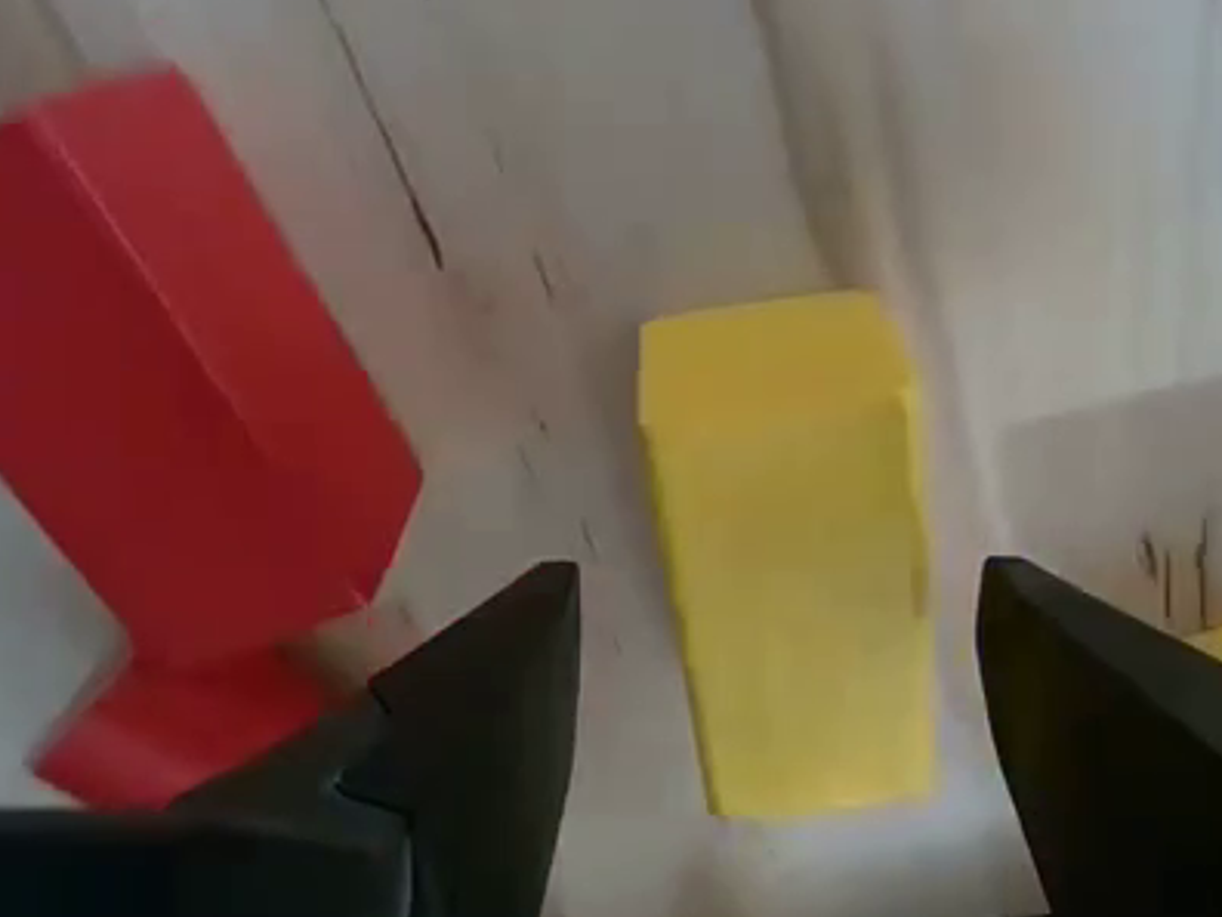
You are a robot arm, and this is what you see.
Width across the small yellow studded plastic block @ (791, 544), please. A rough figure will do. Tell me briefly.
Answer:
I'd say 3 cm.
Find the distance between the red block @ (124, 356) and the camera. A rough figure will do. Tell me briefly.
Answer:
The depth is 10 cm.
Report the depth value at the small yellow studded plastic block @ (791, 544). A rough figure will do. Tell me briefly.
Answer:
That's 11 cm.
